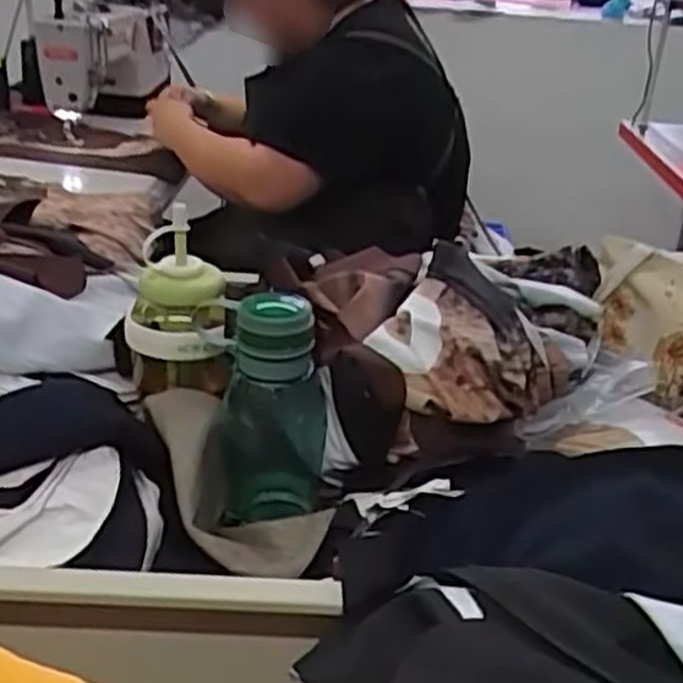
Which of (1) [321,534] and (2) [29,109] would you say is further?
(2) [29,109]

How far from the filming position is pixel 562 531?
563 millimetres

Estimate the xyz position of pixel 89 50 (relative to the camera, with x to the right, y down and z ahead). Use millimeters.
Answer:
(-424, -492, 1510)

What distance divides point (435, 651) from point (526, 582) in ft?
0.28

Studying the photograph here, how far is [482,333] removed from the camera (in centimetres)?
73.0

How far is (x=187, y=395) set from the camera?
2.620 ft

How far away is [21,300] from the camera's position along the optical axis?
875mm

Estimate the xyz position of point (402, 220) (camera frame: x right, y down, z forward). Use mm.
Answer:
(97, -191, 1375)

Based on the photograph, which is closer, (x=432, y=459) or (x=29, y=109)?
(x=432, y=459)

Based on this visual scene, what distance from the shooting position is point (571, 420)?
0.80 m

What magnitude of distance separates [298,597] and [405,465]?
0.603 feet

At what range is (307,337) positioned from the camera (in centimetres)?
71.5

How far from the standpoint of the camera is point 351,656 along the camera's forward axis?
54.7cm

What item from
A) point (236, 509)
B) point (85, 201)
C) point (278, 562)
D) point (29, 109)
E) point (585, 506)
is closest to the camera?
point (585, 506)

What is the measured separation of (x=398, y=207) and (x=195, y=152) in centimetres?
32.7

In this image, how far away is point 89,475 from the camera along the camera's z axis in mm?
694

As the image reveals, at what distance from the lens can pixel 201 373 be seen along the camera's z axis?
34.30 inches

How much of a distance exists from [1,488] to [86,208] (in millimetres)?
672

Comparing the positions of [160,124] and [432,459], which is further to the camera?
[160,124]

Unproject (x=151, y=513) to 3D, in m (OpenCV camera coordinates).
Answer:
(-0.158, 0.144, 0.730)

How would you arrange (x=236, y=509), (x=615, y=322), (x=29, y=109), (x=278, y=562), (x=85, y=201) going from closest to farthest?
1. (x=278, y=562)
2. (x=236, y=509)
3. (x=615, y=322)
4. (x=85, y=201)
5. (x=29, y=109)

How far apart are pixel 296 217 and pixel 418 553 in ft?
2.51

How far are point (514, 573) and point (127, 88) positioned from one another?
1.43 m
